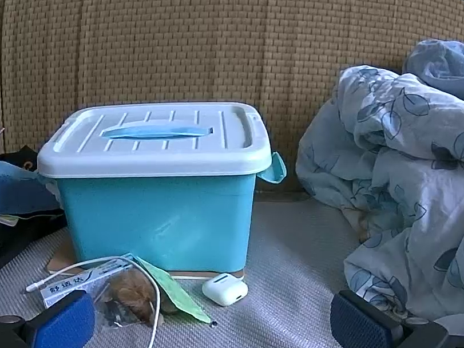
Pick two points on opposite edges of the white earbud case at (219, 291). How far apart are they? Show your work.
Actual size ≈ 4.6 cm
Edges: (206, 298), (244, 281)
Size in the image = √((244 - 206)² + (298 - 281)²) = 42 px
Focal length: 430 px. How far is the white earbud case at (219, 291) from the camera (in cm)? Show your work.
Depth = focal length × actual size / size in the image = 430 × 4.6 / 42 = 47.1 cm
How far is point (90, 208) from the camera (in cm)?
47.7
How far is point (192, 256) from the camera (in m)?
0.499
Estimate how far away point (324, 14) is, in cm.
68.4
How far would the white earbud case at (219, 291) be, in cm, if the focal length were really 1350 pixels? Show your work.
Depth = focal length × actual size / size in the image = 1350 × 4.6 / 42 = 147.9 cm
